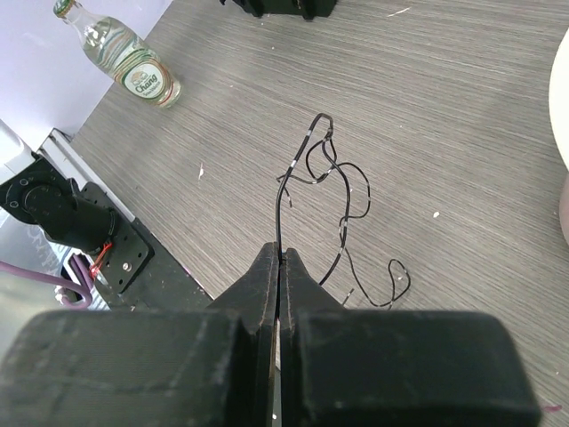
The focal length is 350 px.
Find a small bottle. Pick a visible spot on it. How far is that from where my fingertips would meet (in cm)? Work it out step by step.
Where the fingertips would meet: pixel (279, 255), depth ~ 14.9 cm
Small bottle: pixel (113, 46), depth ~ 42.1 cm
Ahead = object depth - fingertip depth = 42.1 - 14.9 = 27.2 cm
Right of the fingertips ~ -20.8 cm
Down from the fingertips ~ -22.1 cm
Total distance = sqrt(ahead**2 + right**2 + down**2) = sqrt(27.2**2 + (-20.8)**2 + (-22.1)**2) = 40.8 cm
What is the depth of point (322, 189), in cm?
34.9
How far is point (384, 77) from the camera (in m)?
0.360
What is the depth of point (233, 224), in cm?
38.5
